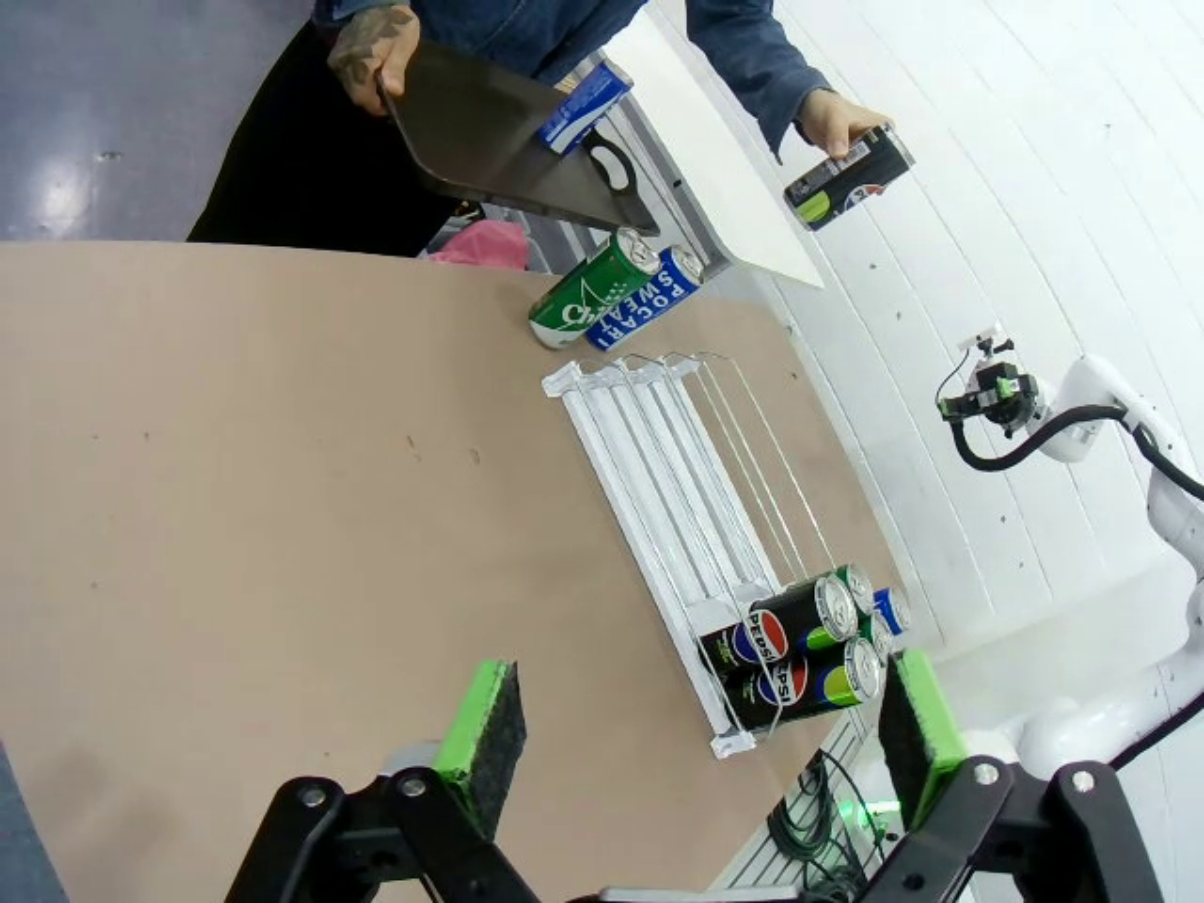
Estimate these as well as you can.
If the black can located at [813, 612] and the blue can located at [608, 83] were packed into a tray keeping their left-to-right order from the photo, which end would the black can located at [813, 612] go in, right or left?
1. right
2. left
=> 1
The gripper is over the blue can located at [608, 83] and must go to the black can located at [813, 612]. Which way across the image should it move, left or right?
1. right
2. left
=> 1
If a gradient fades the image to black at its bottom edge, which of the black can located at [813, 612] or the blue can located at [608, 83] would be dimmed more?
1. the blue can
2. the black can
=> 2
